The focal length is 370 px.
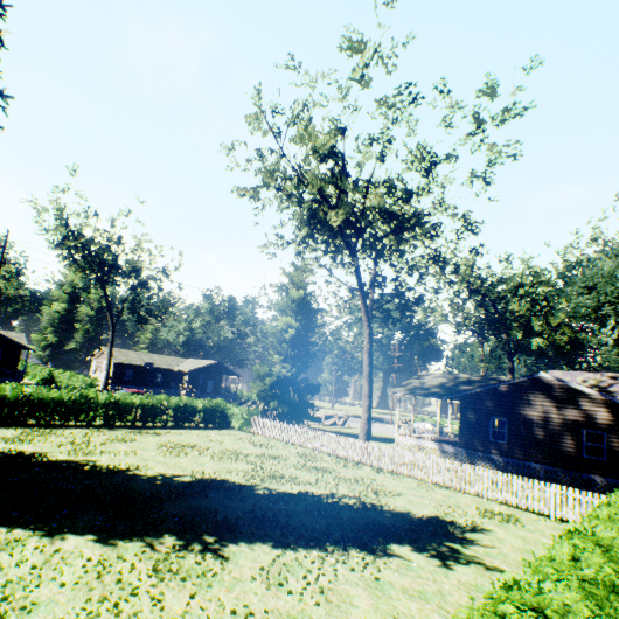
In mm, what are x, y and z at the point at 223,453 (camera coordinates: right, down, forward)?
(-4692, 7819, 19437)

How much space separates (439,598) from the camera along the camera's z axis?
7.74 metres

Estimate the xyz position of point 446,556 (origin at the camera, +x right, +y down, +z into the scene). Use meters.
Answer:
(3.66, 6.69, 10.00)

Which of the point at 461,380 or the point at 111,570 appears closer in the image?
the point at 111,570

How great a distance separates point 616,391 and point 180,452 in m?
60.7

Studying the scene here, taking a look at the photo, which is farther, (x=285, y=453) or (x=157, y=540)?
(x=285, y=453)

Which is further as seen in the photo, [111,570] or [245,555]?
[245,555]

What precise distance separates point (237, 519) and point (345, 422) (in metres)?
34.6

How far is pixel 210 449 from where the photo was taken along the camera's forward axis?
20229 mm

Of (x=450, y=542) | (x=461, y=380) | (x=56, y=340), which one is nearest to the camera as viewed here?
(x=450, y=542)

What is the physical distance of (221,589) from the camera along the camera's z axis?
22.4ft

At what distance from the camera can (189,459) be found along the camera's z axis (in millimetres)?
17058

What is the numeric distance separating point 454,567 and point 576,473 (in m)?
18.0

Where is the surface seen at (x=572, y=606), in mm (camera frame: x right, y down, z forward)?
(3237, 3693, 4664)

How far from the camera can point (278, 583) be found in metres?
7.27

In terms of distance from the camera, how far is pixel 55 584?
6155 millimetres

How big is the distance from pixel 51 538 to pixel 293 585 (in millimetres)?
5511

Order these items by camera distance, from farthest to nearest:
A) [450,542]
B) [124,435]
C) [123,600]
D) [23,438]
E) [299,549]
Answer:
[124,435] > [23,438] > [450,542] > [299,549] > [123,600]

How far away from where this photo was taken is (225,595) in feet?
21.8

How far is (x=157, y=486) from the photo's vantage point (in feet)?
40.8

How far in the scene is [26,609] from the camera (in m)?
5.42

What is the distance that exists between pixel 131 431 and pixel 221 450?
265 inches

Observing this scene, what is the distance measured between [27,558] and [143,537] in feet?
7.83
